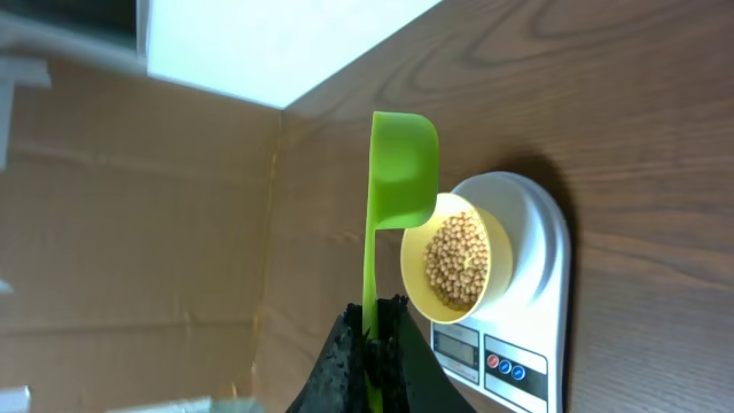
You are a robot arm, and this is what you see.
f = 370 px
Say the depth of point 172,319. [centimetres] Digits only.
93.0

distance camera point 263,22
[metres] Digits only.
0.621

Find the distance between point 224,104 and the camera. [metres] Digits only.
0.989

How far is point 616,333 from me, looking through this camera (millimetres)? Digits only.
289

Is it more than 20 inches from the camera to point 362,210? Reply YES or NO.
YES

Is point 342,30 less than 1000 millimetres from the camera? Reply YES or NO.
YES

